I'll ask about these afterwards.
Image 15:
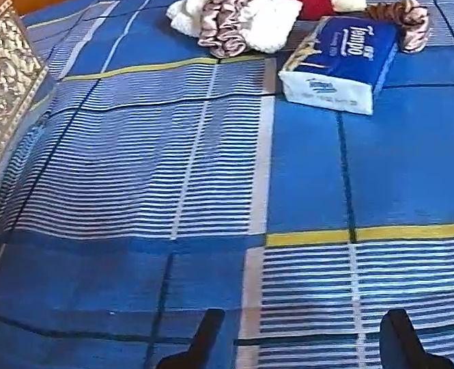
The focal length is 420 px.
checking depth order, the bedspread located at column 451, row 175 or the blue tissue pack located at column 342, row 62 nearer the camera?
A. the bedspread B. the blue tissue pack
A
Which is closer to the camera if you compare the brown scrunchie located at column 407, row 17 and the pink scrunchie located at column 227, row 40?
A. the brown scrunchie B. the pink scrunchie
A
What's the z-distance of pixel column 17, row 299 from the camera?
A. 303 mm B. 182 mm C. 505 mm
B
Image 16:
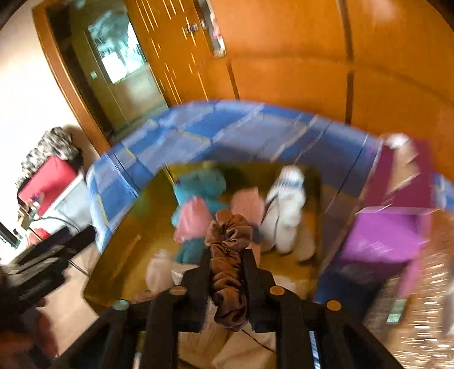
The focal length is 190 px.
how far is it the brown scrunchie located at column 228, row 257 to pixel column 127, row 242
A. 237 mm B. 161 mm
A
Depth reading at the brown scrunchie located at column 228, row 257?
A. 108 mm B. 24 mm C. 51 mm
A
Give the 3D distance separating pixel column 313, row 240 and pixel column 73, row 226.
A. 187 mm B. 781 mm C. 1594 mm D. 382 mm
C
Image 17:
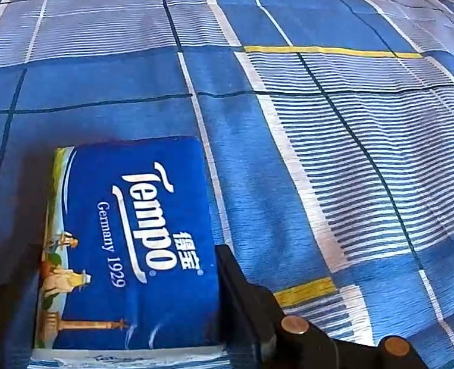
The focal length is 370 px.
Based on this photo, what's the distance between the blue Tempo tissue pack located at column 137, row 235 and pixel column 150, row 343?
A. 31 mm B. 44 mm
A
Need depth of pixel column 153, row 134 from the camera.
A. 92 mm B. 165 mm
B
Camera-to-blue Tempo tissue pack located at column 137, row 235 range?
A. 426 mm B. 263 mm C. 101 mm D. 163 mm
C
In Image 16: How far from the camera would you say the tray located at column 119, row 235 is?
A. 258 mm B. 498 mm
A
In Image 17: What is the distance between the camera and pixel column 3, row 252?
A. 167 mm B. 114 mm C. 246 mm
B
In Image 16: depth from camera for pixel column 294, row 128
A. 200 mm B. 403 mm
B
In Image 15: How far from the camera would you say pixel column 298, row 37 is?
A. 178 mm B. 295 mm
B
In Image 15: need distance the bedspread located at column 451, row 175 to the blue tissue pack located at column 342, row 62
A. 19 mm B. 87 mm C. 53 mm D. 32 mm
B
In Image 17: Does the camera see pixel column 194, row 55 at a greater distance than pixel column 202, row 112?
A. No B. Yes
B
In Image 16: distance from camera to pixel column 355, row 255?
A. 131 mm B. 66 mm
A
